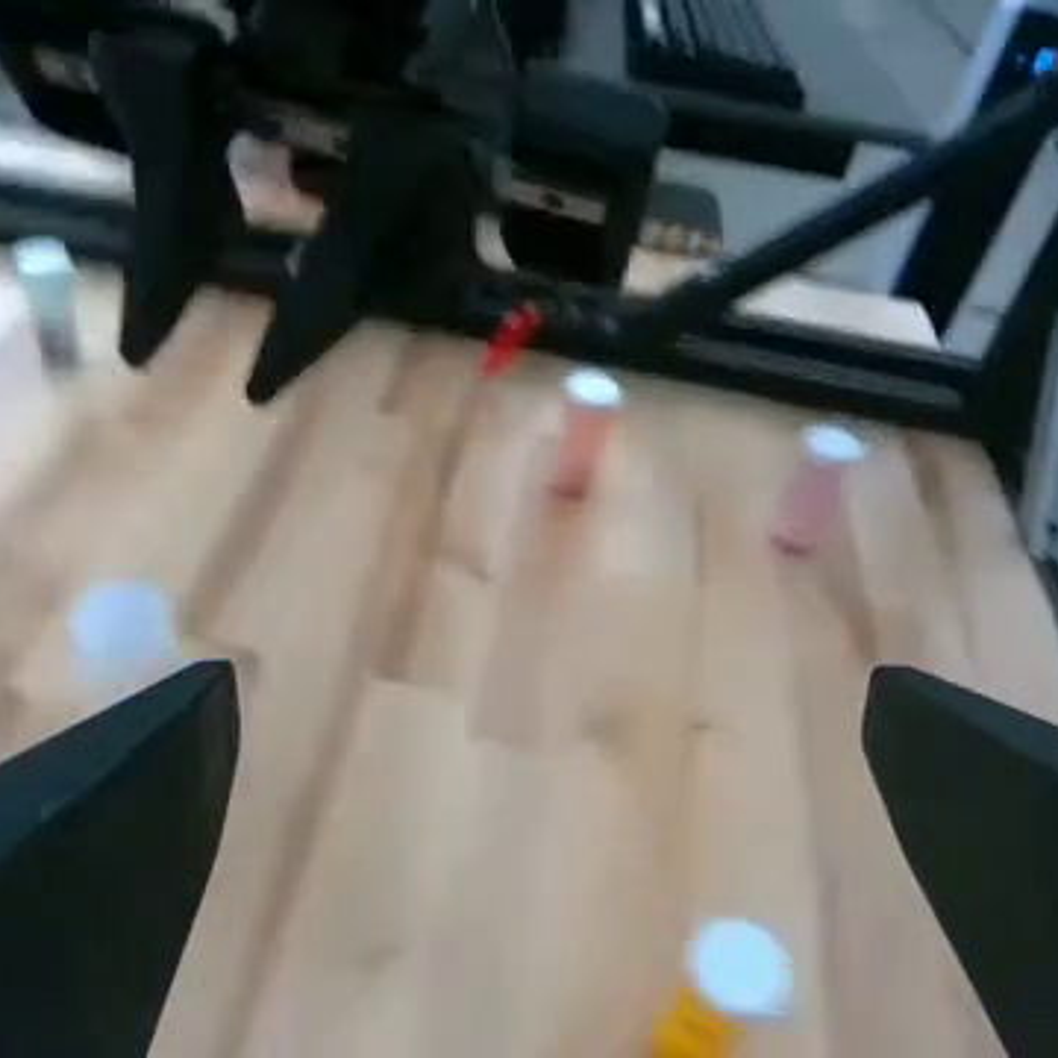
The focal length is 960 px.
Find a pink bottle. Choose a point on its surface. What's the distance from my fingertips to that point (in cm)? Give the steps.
Where the fingertips would meet: pixel (560, 703), depth ≈ 11.0 cm
Pink bottle: pixel (833, 445), depth ≈ 45.4 cm
Ahead = object depth - fingertip depth = 45.4 - 11.0 = 34.4 cm
Right of the fingertips ≈ 16.2 cm
Down from the fingertips ≈ -6.3 cm
Distance = √(ahead² + right² + down²) = √(34.4² + 16.2² + (-6.3)²) = 38.5 cm
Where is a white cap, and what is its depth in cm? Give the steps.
Position in the image: (736, 953)
Edges: (689, 969), (792, 969)
Size in the image = 792 - 689 = 103 px
True size ≈ 2.8 cm
Depth = focal length · true size / size in the image = 960 · 2.8 / 103 = 26.1 cm
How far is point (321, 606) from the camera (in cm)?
41.3
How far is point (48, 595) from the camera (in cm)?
39.9
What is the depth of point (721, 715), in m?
0.395
